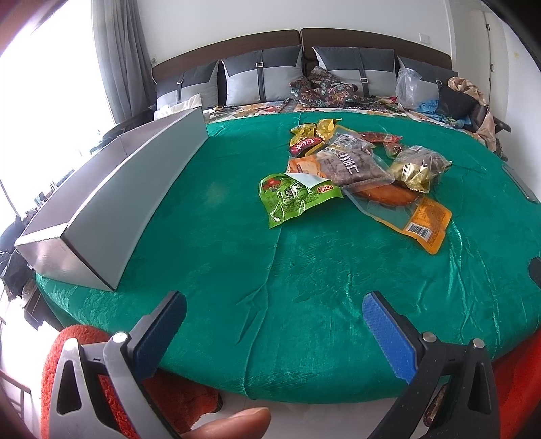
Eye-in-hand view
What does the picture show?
A robot gripper's view of a cloth-covered table with a pile of packets, a long open box on the left and cushioned seating behind.
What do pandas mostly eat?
Bamboo
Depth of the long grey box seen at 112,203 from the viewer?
Approximately 193 millimeters.
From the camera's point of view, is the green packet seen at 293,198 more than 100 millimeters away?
Yes.
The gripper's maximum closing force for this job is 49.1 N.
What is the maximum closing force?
49.1 N
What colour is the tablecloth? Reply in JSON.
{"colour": "green"}
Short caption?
Snack packets on a covered table
